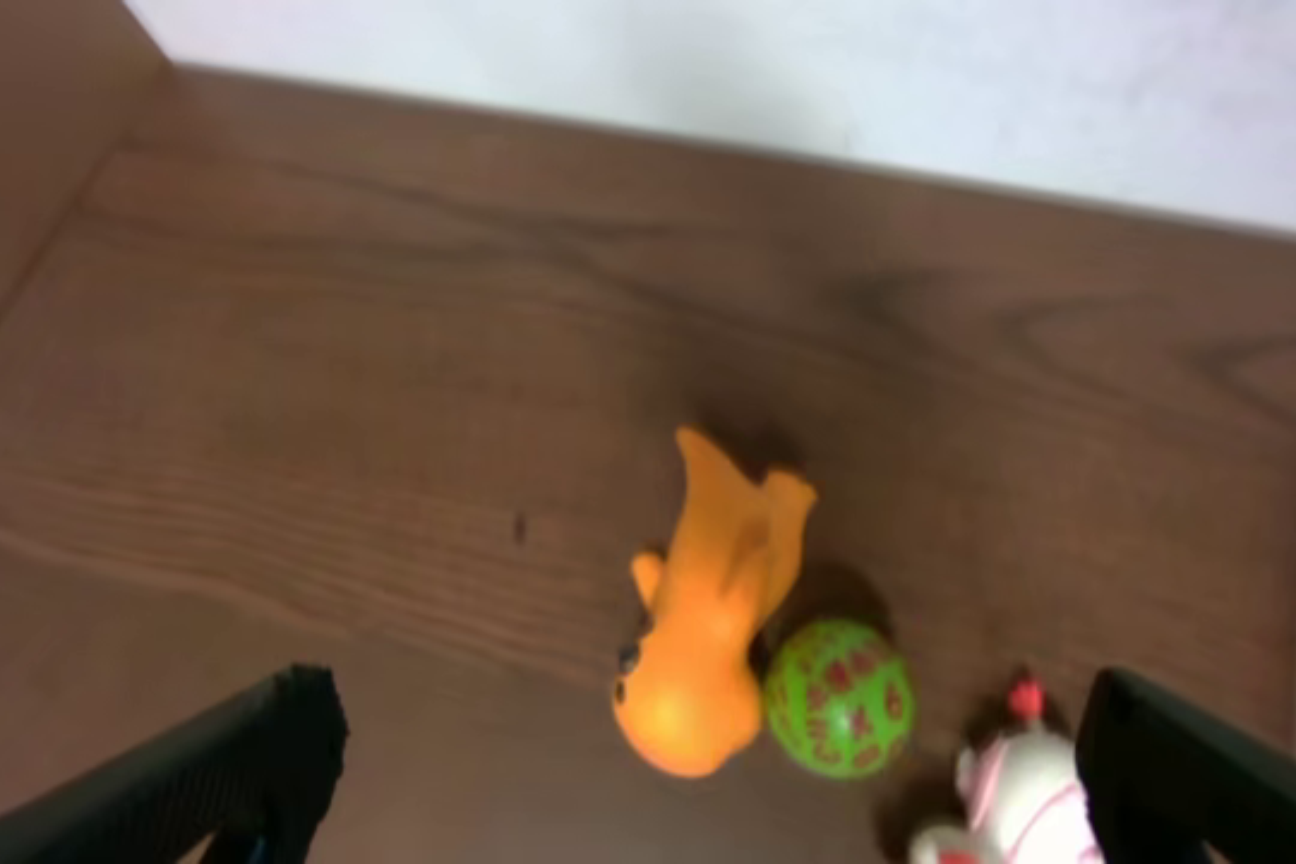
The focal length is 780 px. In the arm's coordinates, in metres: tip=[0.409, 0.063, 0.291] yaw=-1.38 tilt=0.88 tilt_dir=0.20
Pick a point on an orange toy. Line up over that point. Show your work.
Orange toy: at (687, 692)
Spot straight below the gripper: (703, 760)
Offset right in the image ≈ -0.007 m
Offset up in the image ≈ 0.027 m
Image right, in the arm's axes = (cos(yaw), sin(yaw)) = (cos(-1.38), sin(-1.38)) = (0.190, -0.982)
Image up, in the arm's axes = (-sin(yaw), cos(yaw)) = (0.982, 0.190)
Move = offset right × image right + offset up × image up = -0.007 × (0.190, -0.982) + 0.027 × (0.982, 0.190) = (0.025, 0.012) m
Goal = tip + move = (0.409, 0.063) + (0.025, 0.012) = (0.434, 0.075) m
Distance to move = √(0.025² + 0.012²) = 0.028 m
Lined up before the move (within 0.02 m)? 0.028 ≥ 0.02, so no
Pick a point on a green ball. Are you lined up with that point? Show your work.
Green ball: at (838, 682)
Spot straight below the gripper: (703, 760)
Offset right in the image ≈ 0.057 m
Offset up in the image ≈ 0.030 m
Image right, in the arm's axes = (cos(yaw), sin(yaw)) = (cos(-1.38), sin(-1.38)) = (0.190, -0.982)
Image up, in the arm's axes = (-sin(yaw), cos(yaw)) = (0.982, 0.190)
Move = offset right × image right + offset up × image up = 0.057 × (0.190, -0.982) + 0.030 × (0.982, 0.190) = (0.040, -0.050) m
Goal = tip + move = (0.409, 0.063) + (0.040, -0.050) = (0.449, 0.013) m
Distance to move = √(0.040² + (-0.050)²) = 0.064 m
Lined up (within 0.02 m)? 0.064 ≥ 0.02, so no
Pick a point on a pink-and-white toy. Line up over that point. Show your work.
Pink-and-white toy: at (1018, 781)
Spot straight below the gripper: (703, 760)
Offset right in the image ≈ 0.133 m
Offset up in the image ≈ -0.008 m
Image right, in the arm's axes = (cos(yaw), sin(yaw)) = (cos(-1.38), sin(-1.38)) = (0.190, -0.982)
Image up, in the arm's axes = (-sin(yaw), cos(yaw)) = (0.982, 0.190)
Move = offset right × image right + offset up × image up = 0.133 × (0.190, -0.982) + (-0.008) × (0.982, 0.190) = (0.017, -0.132) m
Goal = tip + move = (0.409, 0.063) + (0.017, -0.132) = (0.426, -0.069) m
Distance to move = √(0.017² + (-0.132)²) = 0.133 m
Lined up before the move (within 0.02 m)? 0.133 ≥ 0.02, so no
